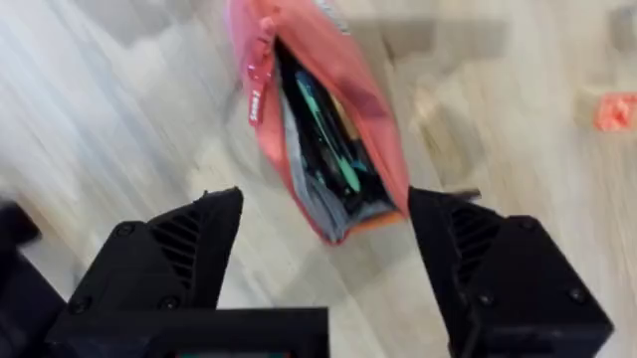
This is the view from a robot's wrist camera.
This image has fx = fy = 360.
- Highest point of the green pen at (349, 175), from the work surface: 0.036 meters.
